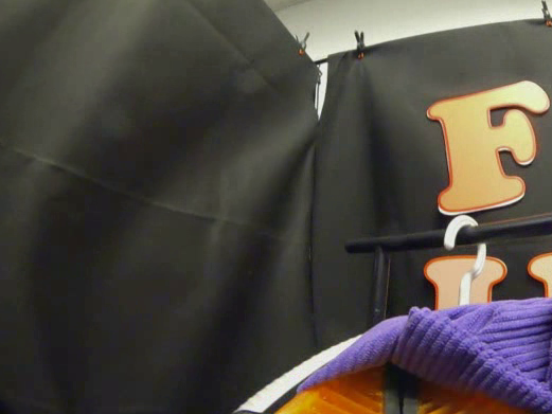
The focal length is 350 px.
Pixel (160,31) is how far from the camera?
a. 5.1 in
b. 10.1 in
c. 20.0 in
d. 39.8 in
Answer: c.
Give me the range from the camera to pixel (154,324).
a. 32.6 in
b. 17.8 in
Answer: b.
Camera-to-pixel (196,268) range?
a. 58.7 in
b. 41.7 in
c. 21.0 in
d. 29.6 in
Answer: c.
Is it the case that pixel (160,107) lies farther from the camera than pixel (481,86)?
a. Yes
b. No
Answer: b.
Checking: how far is pixel (160,31) from pixel (160,107)?
a. 9.9 in
b. 6.4 in
Answer: b.
How far does pixel (493,161) lie from the point of view of this shot?
a. 10.2 in
b. 4.9 in
c. 43.5 in
d. 21.1 in
Answer: d.
the depth at pixel (187,90)?
a. 81.5 in
b. 52.9 in
c. 34.3 in
d. 22.3 in
Answer: d.
